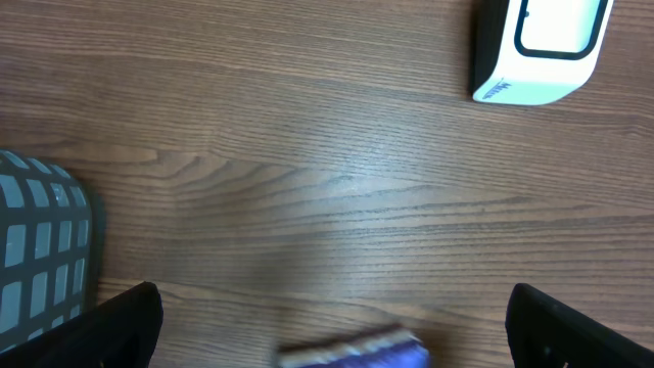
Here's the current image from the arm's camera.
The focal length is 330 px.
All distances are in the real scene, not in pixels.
- What is the distance between pixel (479, 66) and pixel (239, 247), measured point to point? Round it. Say it as you would aloud.
- eleven inches
- Give me the depth of pixel (509, 238). Round it. Say it as you would aloud.
- thirteen inches
- distance camera pixel (479, 66)
Round it. Say it as you would aloud.
- thirteen inches
- What is the depth value of pixel (234, 94)? Round it. Say it as you would aloud.
- thirteen inches
